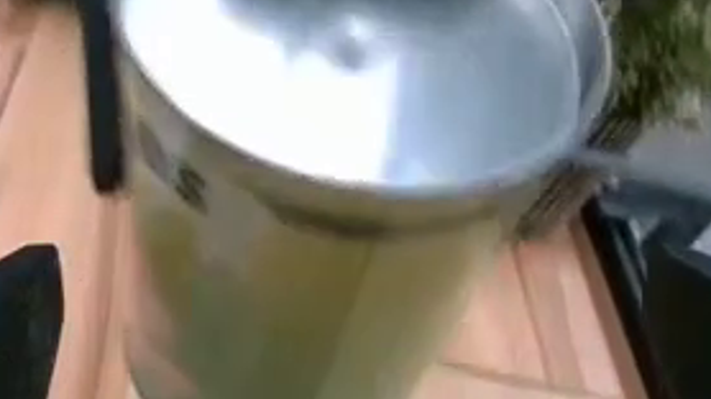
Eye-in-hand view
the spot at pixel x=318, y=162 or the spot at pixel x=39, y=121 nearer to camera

The spot at pixel x=318, y=162.

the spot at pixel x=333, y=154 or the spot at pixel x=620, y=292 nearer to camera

The spot at pixel x=333, y=154.

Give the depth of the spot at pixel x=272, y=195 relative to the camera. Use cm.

10.2 cm.

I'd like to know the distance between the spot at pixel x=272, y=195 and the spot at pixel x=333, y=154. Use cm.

0.9 cm.

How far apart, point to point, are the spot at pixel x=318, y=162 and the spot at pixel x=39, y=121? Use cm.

39.7 cm.

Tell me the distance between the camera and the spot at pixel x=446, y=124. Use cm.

10.9 cm.

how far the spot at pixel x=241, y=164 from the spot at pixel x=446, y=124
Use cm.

2.8 cm.

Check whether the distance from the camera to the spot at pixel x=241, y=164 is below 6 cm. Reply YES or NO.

NO.

